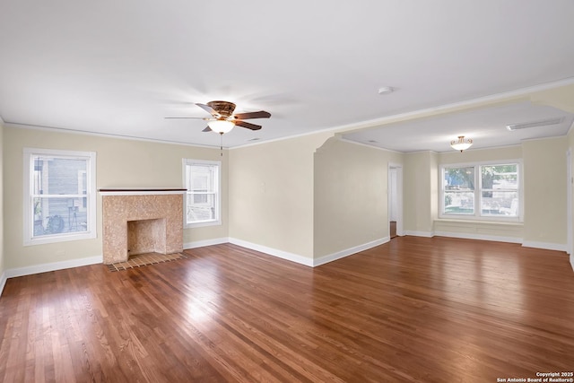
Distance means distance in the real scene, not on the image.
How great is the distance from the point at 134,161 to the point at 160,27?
15.2ft

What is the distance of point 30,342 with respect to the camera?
105 inches

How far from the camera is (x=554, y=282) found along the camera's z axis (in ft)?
13.7

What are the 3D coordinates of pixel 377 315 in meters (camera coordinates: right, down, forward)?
(1.06, 1.45, 3.20)

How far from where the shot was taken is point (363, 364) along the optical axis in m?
2.31

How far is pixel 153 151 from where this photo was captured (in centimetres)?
602

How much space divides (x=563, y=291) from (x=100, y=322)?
6.04 metres

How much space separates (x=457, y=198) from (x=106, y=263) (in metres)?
9.25

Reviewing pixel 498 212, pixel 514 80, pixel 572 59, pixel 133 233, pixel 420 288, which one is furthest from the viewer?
pixel 498 212

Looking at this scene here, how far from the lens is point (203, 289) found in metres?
4.05

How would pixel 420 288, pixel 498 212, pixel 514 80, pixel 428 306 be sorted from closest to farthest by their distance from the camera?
1. pixel 514 80
2. pixel 428 306
3. pixel 420 288
4. pixel 498 212

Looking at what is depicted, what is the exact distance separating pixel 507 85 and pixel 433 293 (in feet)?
8.99

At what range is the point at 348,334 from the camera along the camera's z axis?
2.79 metres

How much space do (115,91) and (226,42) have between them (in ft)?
5.71

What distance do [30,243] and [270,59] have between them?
5.30 m

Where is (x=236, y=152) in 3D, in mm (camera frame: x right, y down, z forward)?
(-1317, -1003, 7082)

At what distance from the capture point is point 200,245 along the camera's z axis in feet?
22.2

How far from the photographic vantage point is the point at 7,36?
1896mm

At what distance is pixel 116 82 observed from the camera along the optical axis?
2.75m

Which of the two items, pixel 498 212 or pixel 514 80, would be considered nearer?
pixel 514 80

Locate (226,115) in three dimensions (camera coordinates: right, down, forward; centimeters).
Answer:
(-74, -93, 332)

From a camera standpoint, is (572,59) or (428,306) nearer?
(572,59)

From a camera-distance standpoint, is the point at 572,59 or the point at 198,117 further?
the point at 198,117
